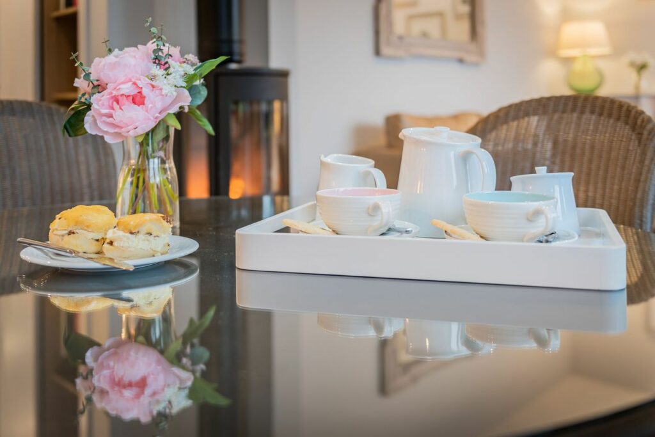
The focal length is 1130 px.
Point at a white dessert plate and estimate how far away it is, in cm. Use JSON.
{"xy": [92, 267], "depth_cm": 125.8}
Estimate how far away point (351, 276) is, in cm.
124.6
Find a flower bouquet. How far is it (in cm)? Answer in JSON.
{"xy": [141, 114], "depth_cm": 145.2}
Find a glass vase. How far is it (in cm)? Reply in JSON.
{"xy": [148, 175], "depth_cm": 157.0}
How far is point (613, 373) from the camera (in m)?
0.965
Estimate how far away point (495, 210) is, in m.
1.224
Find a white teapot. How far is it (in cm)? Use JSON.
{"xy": [440, 176], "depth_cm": 135.7}
